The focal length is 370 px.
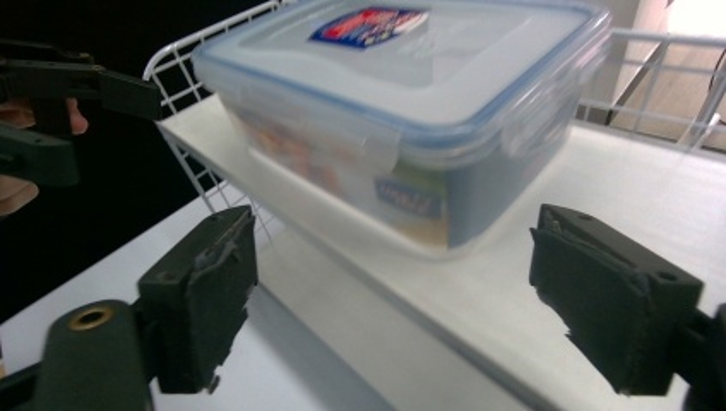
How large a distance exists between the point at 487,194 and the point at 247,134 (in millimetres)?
156

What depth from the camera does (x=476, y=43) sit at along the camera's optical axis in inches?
6.15

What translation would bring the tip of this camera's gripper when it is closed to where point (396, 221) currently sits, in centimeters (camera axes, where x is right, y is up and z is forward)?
(0.6, -0.1, 5.0)

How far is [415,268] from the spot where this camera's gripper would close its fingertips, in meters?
0.053

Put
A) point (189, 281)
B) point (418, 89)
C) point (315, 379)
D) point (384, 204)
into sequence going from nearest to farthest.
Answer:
point (189, 281) < point (418, 89) < point (384, 204) < point (315, 379)

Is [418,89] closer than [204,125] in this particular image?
Yes

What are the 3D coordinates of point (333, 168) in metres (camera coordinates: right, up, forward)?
(-0.014, 0.017, 0.175)

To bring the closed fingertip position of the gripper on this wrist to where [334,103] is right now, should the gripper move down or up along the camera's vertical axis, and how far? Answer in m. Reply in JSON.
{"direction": "up", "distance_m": 0.045}

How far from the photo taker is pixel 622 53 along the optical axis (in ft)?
4.253

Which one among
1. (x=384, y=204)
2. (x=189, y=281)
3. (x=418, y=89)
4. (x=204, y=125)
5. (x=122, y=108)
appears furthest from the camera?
(x=204, y=125)

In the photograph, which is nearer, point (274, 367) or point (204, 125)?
point (204, 125)

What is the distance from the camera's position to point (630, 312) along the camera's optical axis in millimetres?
68

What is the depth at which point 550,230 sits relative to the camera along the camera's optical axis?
0.294 ft

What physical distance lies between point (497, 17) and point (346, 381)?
302 mm

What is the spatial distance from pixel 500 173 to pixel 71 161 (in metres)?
0.199

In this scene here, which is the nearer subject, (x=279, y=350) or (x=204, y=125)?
(x=204, y=125)

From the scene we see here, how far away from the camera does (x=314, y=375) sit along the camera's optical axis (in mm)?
341

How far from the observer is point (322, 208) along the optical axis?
198 millimetres

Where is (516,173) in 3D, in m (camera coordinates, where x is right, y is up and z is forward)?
(0.066, 0.013, 0.160)

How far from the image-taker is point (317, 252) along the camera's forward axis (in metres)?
0.427

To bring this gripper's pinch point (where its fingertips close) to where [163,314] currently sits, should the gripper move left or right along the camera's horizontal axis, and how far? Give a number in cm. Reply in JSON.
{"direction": "left", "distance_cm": 4.5}

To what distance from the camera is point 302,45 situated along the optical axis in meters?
0.190

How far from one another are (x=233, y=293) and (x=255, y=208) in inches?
17.85

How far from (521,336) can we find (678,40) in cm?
15.3

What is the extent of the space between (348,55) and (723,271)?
0.569 ft

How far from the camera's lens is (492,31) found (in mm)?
162

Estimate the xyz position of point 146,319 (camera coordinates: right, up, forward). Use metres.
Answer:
(-0.040, -0.021, 0.068)
